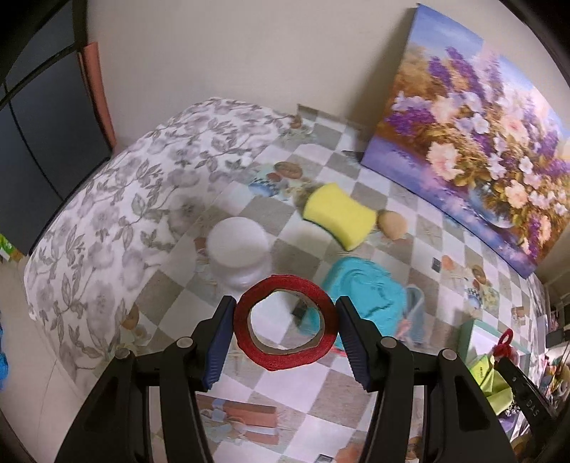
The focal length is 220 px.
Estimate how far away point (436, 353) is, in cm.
22.8
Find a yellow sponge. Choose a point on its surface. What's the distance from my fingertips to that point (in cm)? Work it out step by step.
Where the fingertips would meet: at (283, 301), depth ~ 13.1 cm
Yellow sponge: at (329, 208), depth ~ 29.6 cm
Ahead = object depth - fingertip depth = 29.6 - 13.1 = 16.5 cm
Right of the fingertips ~ 6.4 cm
Down from the fingertips ~ -8.6 cm
Distance = sqrt(ahead**2 + right**2 + down**2) = sqrt(16.5**2 + 6.4**2 + (-8.6)**2) = 19.7 cm
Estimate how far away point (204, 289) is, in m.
0.250
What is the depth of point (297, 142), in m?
0.418
